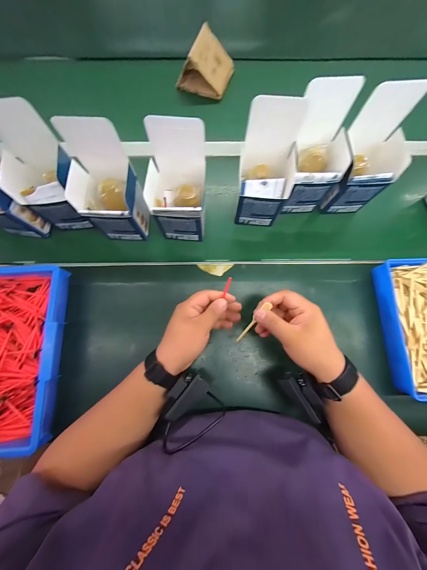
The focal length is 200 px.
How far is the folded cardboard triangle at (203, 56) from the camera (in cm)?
47.2
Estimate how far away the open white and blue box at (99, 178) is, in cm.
34.0
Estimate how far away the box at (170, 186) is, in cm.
34.5
